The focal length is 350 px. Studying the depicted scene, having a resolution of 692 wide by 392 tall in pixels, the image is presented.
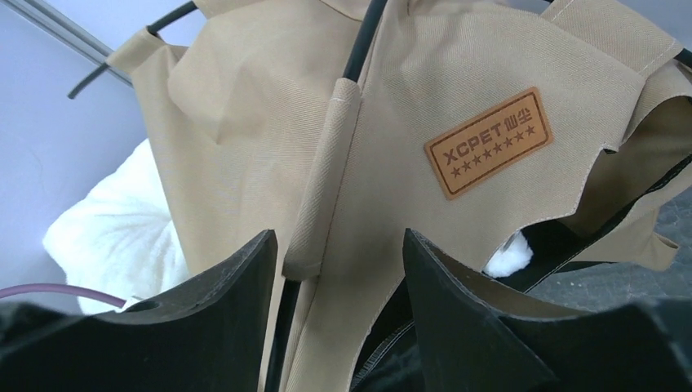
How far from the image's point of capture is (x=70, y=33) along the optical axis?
590mm

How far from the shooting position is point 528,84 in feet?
0.592

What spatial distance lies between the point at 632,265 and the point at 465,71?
1.174ft

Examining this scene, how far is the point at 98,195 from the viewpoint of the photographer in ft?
1.860

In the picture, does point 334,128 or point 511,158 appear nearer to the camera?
point 334,128

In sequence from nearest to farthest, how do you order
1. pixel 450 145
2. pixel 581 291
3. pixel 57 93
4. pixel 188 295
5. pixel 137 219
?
pixel 188 295, pixel 450 145, pixel 581 291, pixel 137 219, pixel 57 93

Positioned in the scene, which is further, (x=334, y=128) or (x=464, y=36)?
(x=464, y=36)

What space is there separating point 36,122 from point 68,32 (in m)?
0.162

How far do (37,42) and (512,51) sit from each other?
726 mm

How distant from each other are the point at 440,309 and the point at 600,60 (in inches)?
7.23

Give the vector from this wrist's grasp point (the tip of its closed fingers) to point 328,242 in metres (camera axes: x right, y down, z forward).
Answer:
(-0.005, 0.002, 0.002)

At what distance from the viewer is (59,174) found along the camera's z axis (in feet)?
1.980

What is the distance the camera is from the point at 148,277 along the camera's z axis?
458 millimetres

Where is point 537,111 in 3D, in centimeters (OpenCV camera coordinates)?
(10.0, -4.5, 18.2)

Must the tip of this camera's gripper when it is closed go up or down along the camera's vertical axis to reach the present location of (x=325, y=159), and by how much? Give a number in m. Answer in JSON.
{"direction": "up", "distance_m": 0.032}

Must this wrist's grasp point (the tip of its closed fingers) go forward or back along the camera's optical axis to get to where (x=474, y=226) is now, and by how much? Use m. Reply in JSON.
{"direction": "forward", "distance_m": 0.034}

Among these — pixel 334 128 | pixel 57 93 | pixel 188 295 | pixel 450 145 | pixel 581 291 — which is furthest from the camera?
pixel 57 93

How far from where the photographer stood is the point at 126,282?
1.495 feet

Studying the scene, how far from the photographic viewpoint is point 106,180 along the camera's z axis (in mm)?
580

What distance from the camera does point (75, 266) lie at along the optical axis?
1.653 feet

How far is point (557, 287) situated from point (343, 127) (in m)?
0.381

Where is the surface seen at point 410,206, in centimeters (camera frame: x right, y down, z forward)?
(3.1, 0.4, 16.9)

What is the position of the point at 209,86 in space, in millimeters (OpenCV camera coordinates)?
(-90, -73, 233)

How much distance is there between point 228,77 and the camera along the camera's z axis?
21.5 centimetres

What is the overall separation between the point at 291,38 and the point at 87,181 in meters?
0.638

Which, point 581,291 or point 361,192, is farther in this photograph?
point 581,291

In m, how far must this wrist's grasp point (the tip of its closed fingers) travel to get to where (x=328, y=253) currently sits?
0.010
